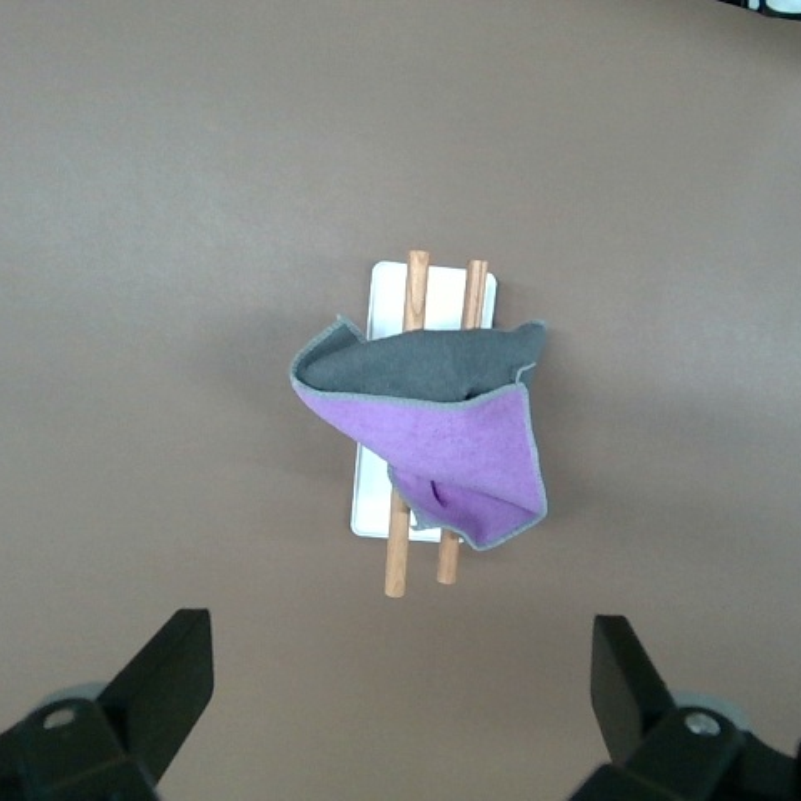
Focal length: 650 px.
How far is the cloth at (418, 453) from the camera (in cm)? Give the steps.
Actual span ≈ 12.4 cm
Edges: (417, 523), (420, 331)
Span in pixels = sqrt((420 - 417)^2 + (523 - 331)^2) = 192 px
Depth = focal length * actual span / span in pixels = 650 * 12.4 / 192 = 42.0 cm
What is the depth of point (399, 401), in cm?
41.6
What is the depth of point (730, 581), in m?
0.615
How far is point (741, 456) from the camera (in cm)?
59.9
